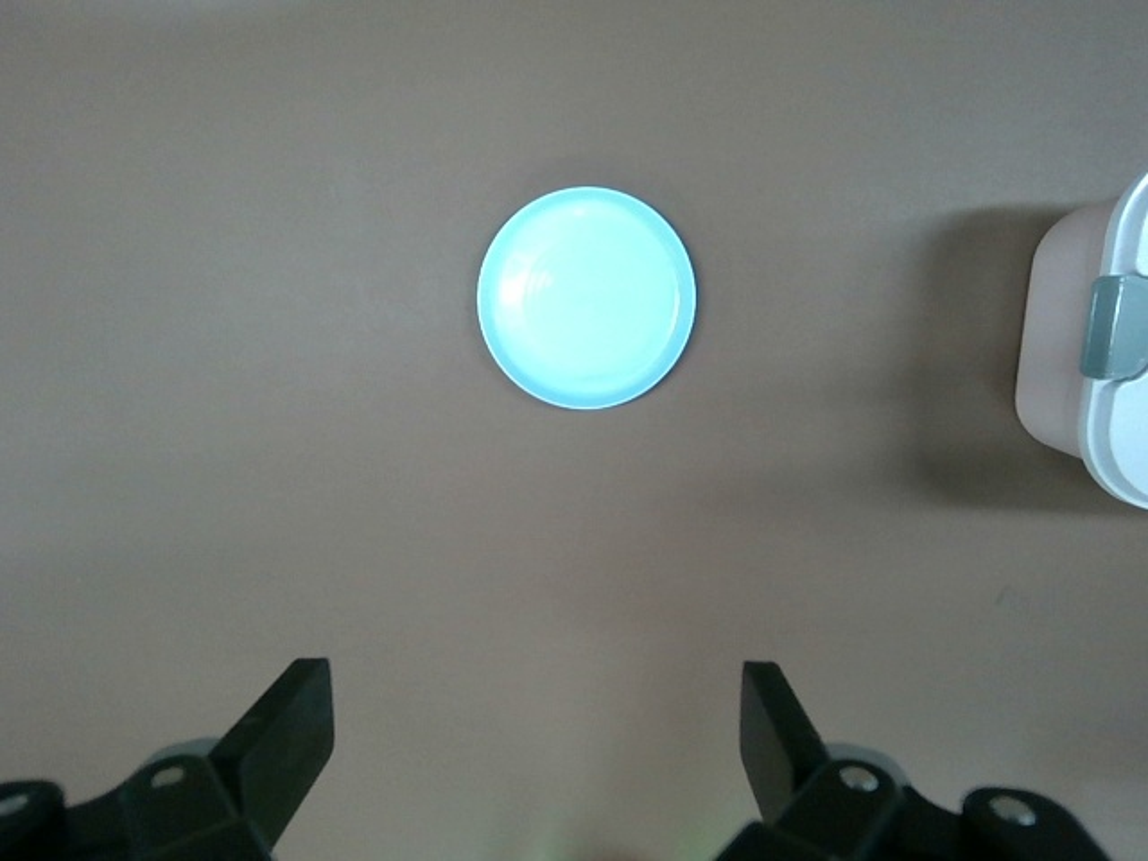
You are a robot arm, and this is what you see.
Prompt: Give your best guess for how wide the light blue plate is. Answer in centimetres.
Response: 18.4

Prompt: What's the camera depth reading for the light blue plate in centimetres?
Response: 59.7

